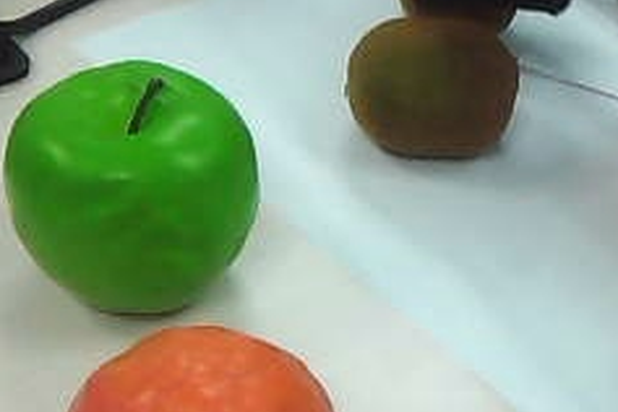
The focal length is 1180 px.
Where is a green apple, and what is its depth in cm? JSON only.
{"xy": [129, 162], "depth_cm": 36.4}
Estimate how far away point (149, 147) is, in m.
0.37
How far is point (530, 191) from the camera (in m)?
0.49
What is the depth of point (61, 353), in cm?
39.4
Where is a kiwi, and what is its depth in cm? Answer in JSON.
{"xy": [428, 79], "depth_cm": 46.4}
